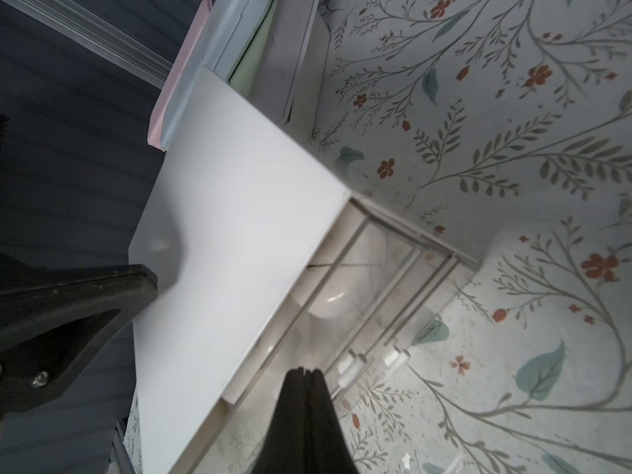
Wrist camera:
Input: Tell me the distance from the viewpoint to the spot at (416, 202). (in mm)
Output: 211
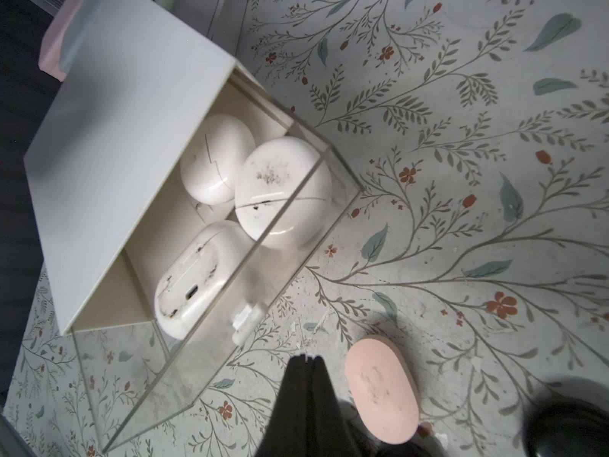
Input: Tell me the distance from the viewpoint to the pink case at (382, 387). (in mm)
Output: 168
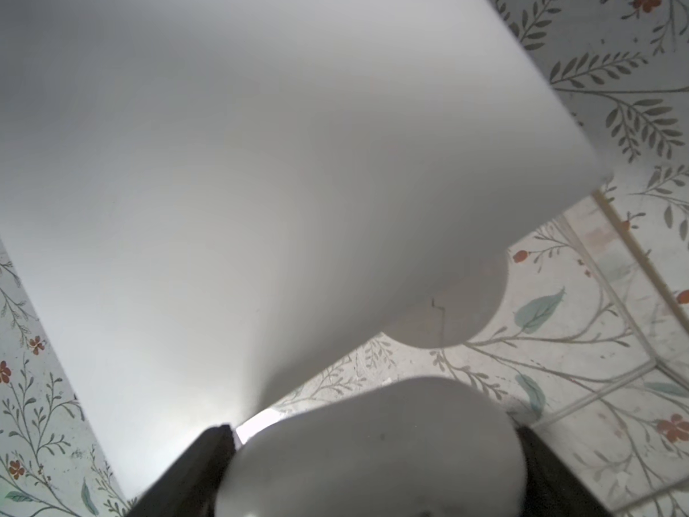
Input: Tell me the distance from the viewpoint to the white cabinet at (195, 100). (in mm)
Output: 105
